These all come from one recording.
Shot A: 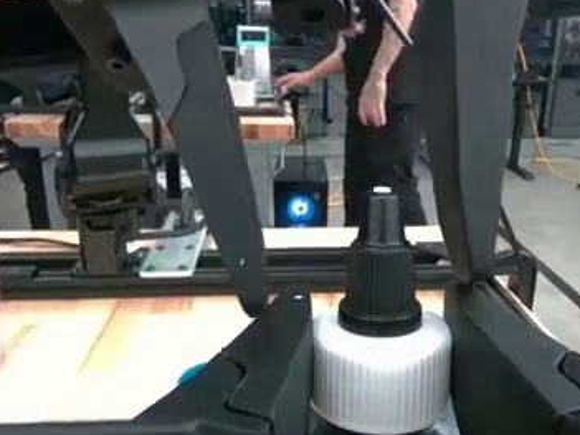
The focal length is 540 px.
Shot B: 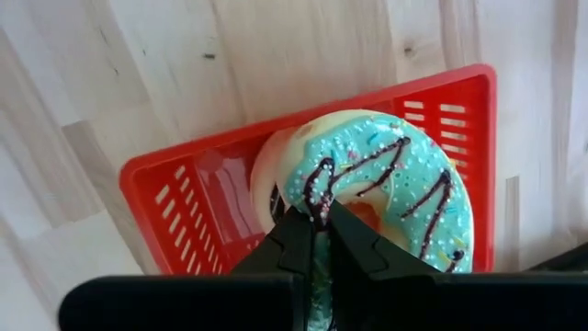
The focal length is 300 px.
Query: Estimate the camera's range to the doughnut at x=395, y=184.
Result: Close to 10.8 centimeters.
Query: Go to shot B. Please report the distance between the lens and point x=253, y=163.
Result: 17.2 centimeters from the camera.
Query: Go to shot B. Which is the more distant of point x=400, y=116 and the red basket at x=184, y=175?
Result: It would be point x=400, y=116.
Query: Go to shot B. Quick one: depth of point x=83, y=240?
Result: Roughly 16.5 centimeters from the viewpoint.
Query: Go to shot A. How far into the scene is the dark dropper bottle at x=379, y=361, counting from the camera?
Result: I'd estimate 9.0 centimeters.
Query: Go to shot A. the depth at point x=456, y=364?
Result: Maybe 9.4 centimeters.
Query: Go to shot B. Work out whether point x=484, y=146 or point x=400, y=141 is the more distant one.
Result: It's point x=484, y=146.
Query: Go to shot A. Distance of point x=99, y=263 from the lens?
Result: Its depth is about 53.2 centimeters.
